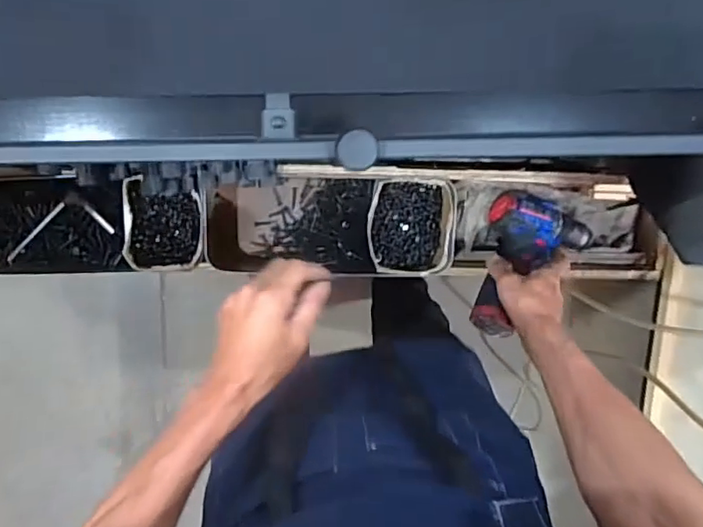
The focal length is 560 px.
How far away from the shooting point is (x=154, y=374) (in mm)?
1412

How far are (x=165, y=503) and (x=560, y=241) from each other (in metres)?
0.59

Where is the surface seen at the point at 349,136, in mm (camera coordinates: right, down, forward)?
(-3, -95, 416)

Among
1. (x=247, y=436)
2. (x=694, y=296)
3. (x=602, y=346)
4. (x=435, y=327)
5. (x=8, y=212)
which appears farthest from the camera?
(x=602, y=346)

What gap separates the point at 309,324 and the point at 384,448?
0.12 metres

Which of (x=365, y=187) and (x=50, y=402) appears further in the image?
(x=50, y=402)

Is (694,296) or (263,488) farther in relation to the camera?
(694,296)

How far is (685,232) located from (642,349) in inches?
38.16

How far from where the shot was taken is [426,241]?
0.76 meters

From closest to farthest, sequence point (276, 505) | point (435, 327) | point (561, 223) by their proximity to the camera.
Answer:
point (276, 505), point (561, 223), point (435, 327)

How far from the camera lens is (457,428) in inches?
23.02

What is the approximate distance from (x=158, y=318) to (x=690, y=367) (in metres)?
1.18

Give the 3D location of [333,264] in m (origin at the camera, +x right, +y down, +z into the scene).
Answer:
(-0.027, 0.001, 0.755)

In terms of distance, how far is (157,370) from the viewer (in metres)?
1.41

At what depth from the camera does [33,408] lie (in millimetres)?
1574

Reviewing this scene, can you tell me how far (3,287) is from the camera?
4.763 feet

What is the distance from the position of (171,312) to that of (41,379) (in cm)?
48.4

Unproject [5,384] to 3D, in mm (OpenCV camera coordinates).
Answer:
(-1003, 350, 1562)

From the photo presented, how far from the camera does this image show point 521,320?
635mm

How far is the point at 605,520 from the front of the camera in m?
0.45

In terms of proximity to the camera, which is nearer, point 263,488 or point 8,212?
point 263,488

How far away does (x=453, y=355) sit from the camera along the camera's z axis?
0.82 meters

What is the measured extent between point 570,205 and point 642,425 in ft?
1.30
